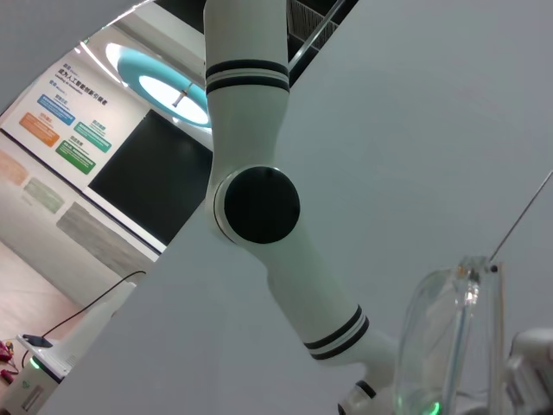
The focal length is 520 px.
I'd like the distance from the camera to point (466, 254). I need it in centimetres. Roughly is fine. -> 73 centimetres.
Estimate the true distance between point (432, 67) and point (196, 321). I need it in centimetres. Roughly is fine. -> 52 centimetres.
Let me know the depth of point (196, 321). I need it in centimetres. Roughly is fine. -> 76 centimetres.
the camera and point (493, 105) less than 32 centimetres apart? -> No.
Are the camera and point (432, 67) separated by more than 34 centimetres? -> Yes.
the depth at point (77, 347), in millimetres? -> 1951 millimetres.
